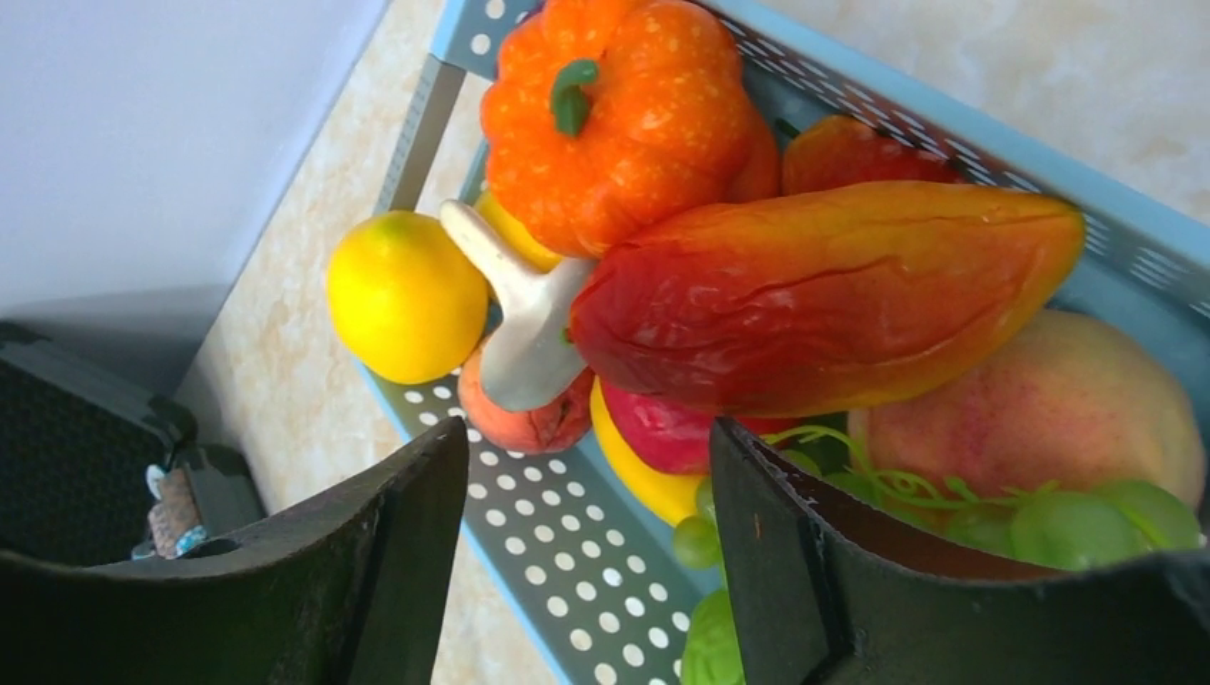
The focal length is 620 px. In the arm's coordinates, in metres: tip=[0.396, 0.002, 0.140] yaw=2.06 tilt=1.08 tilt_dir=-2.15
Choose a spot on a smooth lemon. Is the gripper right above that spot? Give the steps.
Smooth lemon: pixel (405, 281)
Where the gripper would land: (698, 417)
Gap right in the image ≈ -0.116 m
Gap up in the image ≈ 0.047 m
Image right, in the arm's axes = (cos(yaw), sin(yaw)) = (cos(2.06), sin(2.06)) = (-0.470, 0.883)
Image up, in the arm's axes = (-sin(yaw), cos(yaw)) = (-0.883, -0.470)
Move = gap right × image right + gap up × image up = -0.116 × (-0.470, 0.883) + 0.047 × (-0.883, -0.470) = (0.013, -0.125) m
Target = tip + move = (0.396, 0.002) + (0.013, -0.125) = (0.409, -0.123) m
Length of the move = √(0.013² + (-0.125)²) = 0.126 m
Lined up (within 0.02 m)? 0.126 ≥ 0.02, so no
